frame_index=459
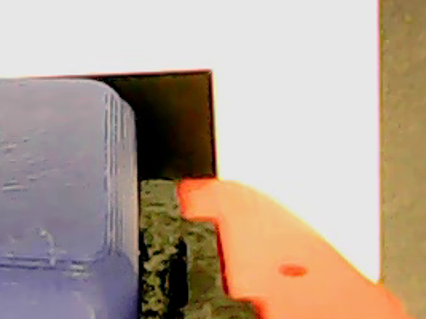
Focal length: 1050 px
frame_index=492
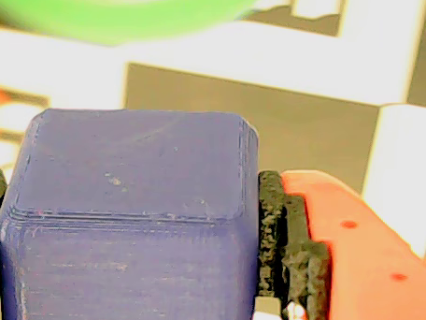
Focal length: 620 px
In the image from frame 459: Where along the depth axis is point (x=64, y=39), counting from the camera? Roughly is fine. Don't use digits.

six centimetres

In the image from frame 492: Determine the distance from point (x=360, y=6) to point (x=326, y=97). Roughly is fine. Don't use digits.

two centimetres

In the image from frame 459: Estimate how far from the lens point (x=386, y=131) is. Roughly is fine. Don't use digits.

six centimetres

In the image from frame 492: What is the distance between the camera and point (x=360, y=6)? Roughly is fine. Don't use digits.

thirteen centimetres

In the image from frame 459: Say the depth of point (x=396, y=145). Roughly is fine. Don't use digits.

six centimetres

